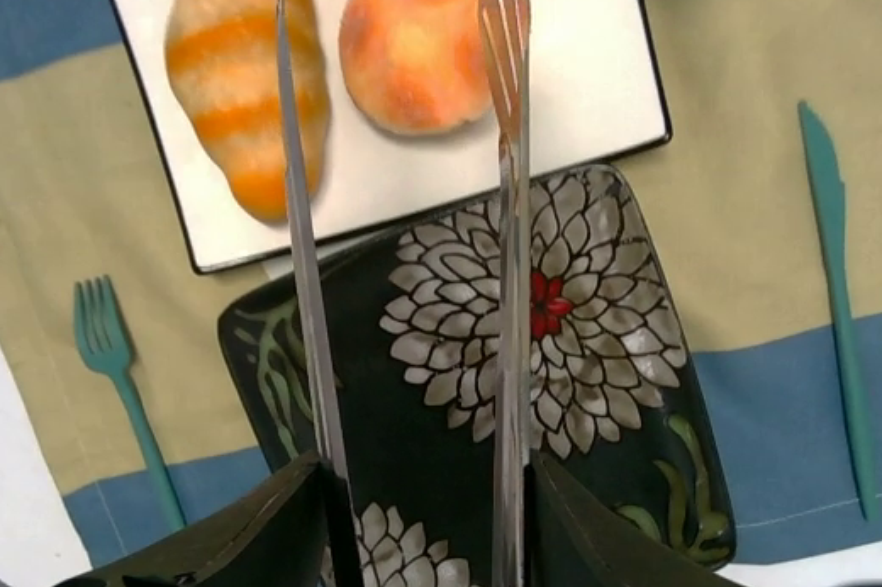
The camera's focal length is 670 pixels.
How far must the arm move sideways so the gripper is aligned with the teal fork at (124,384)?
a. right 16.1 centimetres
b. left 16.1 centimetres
b.
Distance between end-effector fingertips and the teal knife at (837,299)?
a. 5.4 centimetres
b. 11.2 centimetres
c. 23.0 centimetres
c.
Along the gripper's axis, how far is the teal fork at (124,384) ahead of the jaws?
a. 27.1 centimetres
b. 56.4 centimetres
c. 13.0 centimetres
c.
